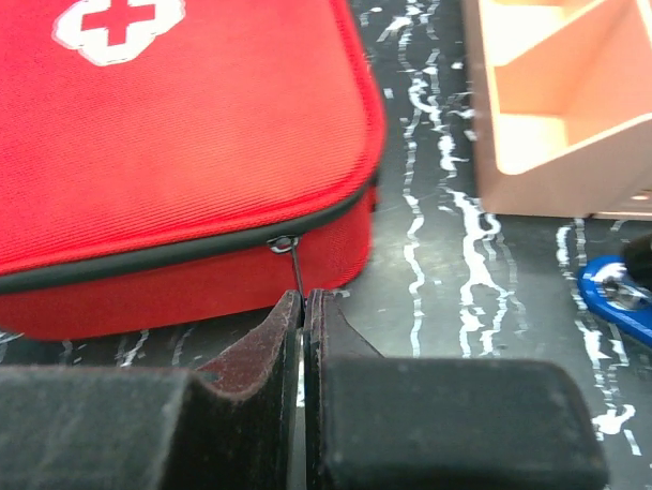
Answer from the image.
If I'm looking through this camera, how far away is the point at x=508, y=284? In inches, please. ~9.5 inches
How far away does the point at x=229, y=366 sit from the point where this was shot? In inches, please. ~3.1 inches
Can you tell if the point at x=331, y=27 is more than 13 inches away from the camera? no
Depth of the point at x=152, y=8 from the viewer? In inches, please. ~8.4 inches
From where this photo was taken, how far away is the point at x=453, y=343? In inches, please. ~9.0 inches
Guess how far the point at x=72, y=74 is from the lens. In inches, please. ~7.8 inches
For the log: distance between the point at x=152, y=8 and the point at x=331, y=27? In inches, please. ~3.7 inches
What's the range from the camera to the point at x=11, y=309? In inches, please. ~7.2 inches
